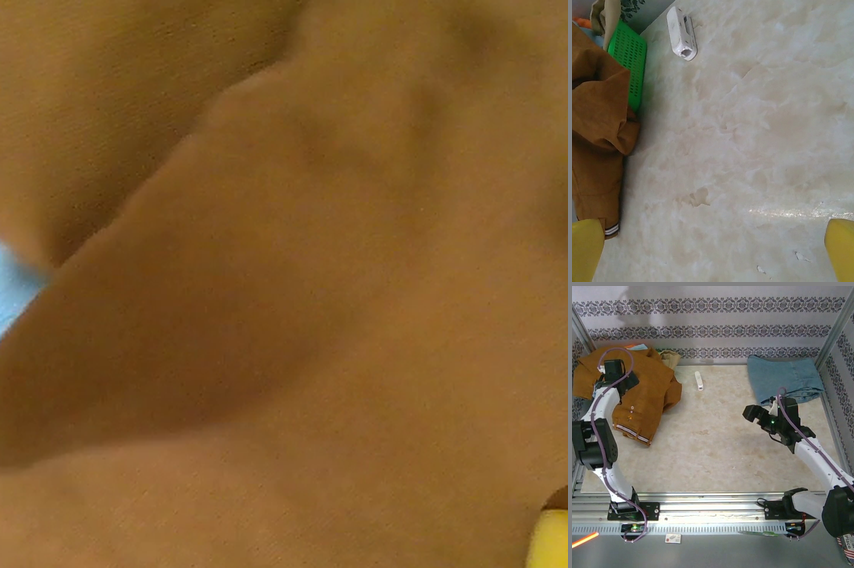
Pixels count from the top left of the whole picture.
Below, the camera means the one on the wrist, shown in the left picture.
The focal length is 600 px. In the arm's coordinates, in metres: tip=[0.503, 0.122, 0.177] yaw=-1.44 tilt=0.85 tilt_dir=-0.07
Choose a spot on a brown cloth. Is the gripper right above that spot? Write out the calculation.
Brown cloth: pixel (359, 327)
Where the gripper would land: (217, 538)
Offset right in the picture: about 0.016 m
Offset up in the picture: about 0.031 m
Picture right, in the arm's axes = (cos(yaw), sin(yaw)) = (cos(-1.44), sin(-1.44)) = (0.130, -0.991)
Picture up, in the arm's axes = (-sin(yaw), cos(yaw)) = (0.991, 0.130)
Move = offset right * picture right + offset up * picture up = 0.016 * (0.130, -0.991) + 0.031 * (0.991, 0.130) = (0.033, -0.012) m
Target = tip + move = (0.503, 0.122) + (0.033, -0.012) = (0.536, 0.110) m
Distance to move = sqrt(0.033^2 + (-0.012)^2) = 0.035 m
Lined up (within 0.02 m)? 0.035 >= 0.02, so no
